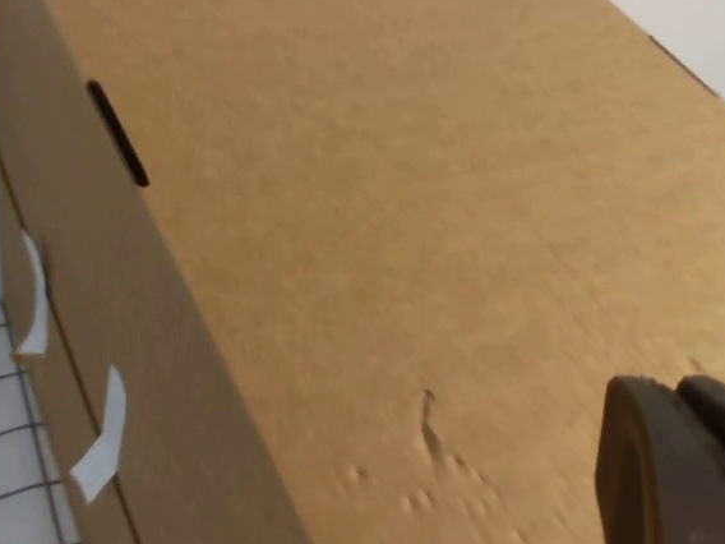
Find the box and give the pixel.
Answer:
(389, 210)
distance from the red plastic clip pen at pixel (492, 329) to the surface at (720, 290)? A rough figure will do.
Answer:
I don't see the red plastic clip pen anywhere in the frame.
